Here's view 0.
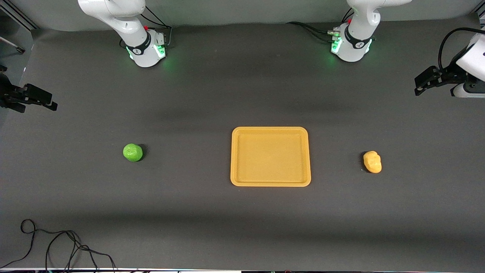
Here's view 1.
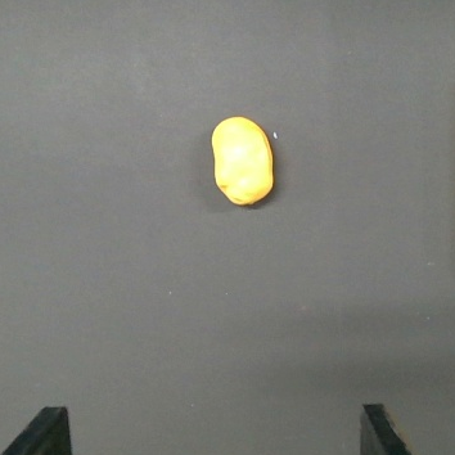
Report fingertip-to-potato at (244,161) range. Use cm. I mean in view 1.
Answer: Distance is 38.9 centimeters.
